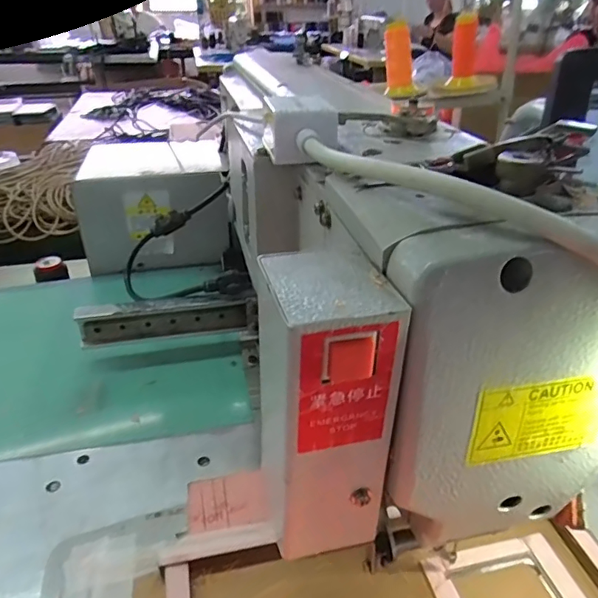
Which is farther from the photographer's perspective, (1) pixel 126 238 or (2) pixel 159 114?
(2) pixel 159 114

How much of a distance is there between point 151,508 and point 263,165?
26.0 cm

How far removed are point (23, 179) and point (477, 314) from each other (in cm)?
106.2

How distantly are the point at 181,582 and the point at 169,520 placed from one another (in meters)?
0.055

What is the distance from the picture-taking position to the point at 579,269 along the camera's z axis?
0.581 ft

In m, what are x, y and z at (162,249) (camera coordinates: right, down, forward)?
(-0.187, -0.068, 0.693)

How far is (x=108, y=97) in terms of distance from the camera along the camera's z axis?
185.7 cm

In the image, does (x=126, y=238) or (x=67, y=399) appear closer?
(x=67, y=399)

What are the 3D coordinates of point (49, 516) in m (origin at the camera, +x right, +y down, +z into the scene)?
(-0.182, 0.159, 0.371)

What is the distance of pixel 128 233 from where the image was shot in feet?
2.204

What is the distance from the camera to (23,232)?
0.940m

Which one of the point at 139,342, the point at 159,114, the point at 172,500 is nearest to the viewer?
the point at 172,500

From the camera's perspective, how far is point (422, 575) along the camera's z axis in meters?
0.334

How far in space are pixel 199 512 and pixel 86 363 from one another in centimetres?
21.6

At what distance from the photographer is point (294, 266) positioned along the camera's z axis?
195 millimetres

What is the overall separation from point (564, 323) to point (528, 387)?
2.8cm

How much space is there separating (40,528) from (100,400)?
13.9cm

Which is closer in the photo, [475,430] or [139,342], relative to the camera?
[475,430]

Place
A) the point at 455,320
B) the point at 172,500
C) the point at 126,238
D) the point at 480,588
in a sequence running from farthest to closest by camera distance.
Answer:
the point at 126,238, the point at 172,500, the point at 480,588, the point at 455,320

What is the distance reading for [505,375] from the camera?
189 mm

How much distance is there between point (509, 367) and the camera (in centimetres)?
18.8

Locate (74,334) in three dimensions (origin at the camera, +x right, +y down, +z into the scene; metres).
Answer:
(-0.234, 0.037, 0.530)

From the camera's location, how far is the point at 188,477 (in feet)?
1.301
